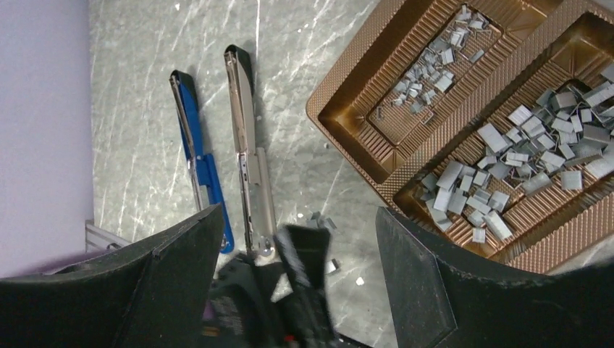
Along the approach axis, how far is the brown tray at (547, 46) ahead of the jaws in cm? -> Estimated 12.4 cm.
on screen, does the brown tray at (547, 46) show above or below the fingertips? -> The brown tray at (547, 46) appears above the fingertips in the photo.
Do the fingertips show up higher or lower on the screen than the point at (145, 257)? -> In the picture, the fingertips appear higher than the point at (145, 257).
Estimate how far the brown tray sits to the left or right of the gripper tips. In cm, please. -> Just about 16.8 cm to the right.
